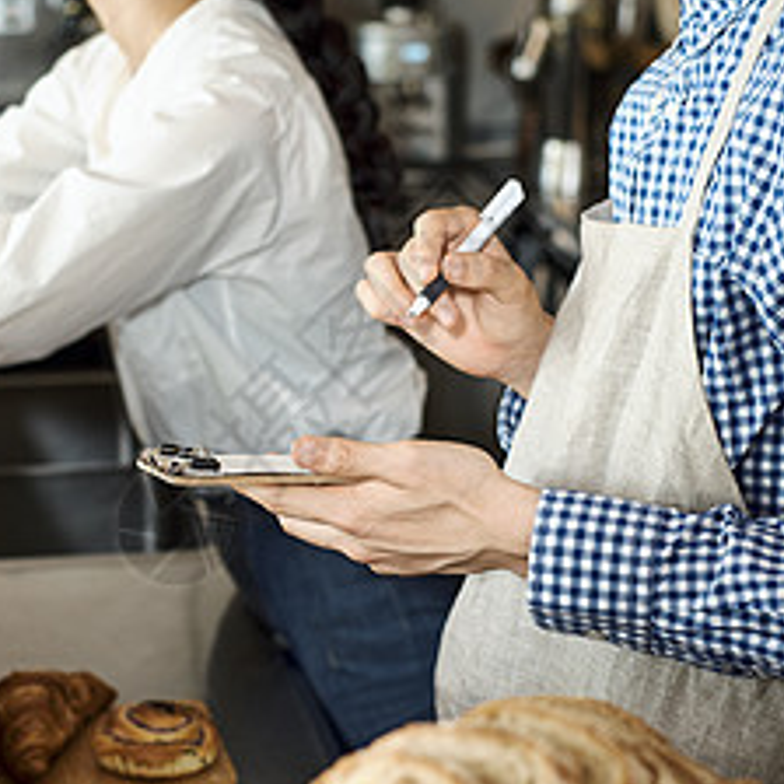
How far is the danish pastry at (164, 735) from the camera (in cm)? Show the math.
Edge pixels: (93, 739), (220, 740)
Real size ~ 11.0 cm
Size in pixels = sqrt((220 - 93)**2 + (740 - 739)**2) = 127 px
Focal length ~ 1900 px
Depth = focal length * real size / size in pixels = 1900 * 11.0 / 127 = 164.6 cm
